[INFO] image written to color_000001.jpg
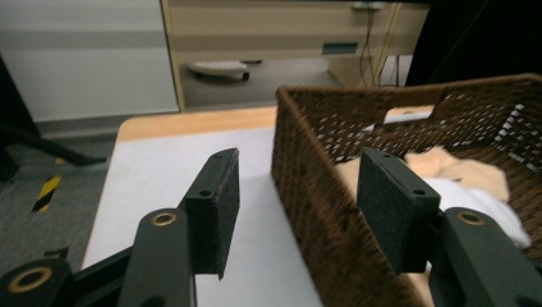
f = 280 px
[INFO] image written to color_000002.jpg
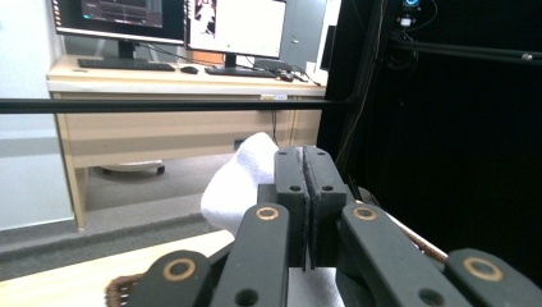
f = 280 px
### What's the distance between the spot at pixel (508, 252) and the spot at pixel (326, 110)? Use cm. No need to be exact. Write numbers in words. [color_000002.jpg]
ninety-six centimetres

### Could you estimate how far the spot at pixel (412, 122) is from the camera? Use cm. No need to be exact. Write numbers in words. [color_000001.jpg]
thirty-eight centimetres

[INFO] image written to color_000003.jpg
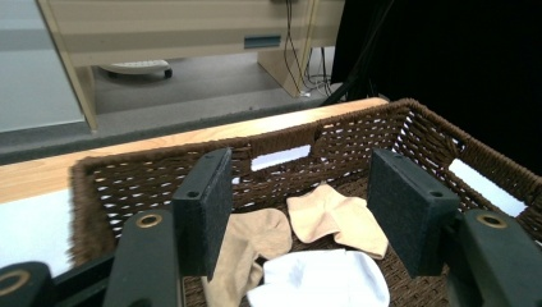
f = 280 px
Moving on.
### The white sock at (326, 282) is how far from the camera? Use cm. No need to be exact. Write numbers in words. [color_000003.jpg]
twenty-four centimetres

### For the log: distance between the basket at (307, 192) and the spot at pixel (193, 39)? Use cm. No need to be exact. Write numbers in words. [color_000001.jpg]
one hundred thirty centimetres

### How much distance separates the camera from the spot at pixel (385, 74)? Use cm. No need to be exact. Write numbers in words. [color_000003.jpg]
one hundred forty-nine centimetres

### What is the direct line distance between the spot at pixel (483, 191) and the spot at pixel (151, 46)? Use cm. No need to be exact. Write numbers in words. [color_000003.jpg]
one hundred thirty-five centimetres

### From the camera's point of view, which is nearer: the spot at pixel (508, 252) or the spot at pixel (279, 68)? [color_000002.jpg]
the spot at pixel (508, 252)

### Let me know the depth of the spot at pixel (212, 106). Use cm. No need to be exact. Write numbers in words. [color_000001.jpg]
one hundred seventy centimetres

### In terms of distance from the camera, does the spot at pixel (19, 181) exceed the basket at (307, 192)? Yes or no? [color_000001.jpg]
yes

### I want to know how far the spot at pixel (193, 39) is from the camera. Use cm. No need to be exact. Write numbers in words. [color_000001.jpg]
one hundred thirty-three centimetres

